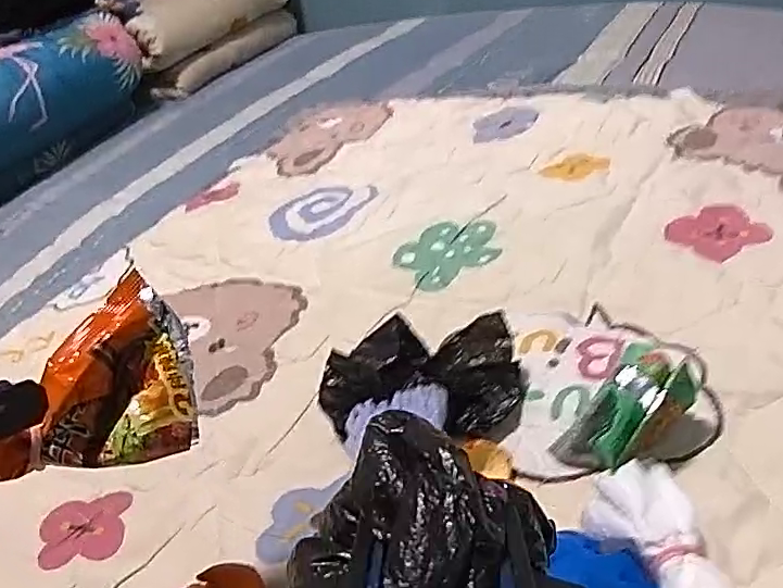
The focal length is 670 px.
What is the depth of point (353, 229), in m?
0.640
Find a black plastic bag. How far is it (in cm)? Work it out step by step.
Location: (479, 372)
Endpoints: (322, 380), (523, 373)
Apparent span = √((523 - 322)² + (380 - 373)²) = 201 px
Real span ≈ 12.5 cm
Distance from the camera = focal length · real span / apparent span = 670 · 12.5 / 201 = 41.7 cm
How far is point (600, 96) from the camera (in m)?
0.742
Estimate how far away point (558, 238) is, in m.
0.544
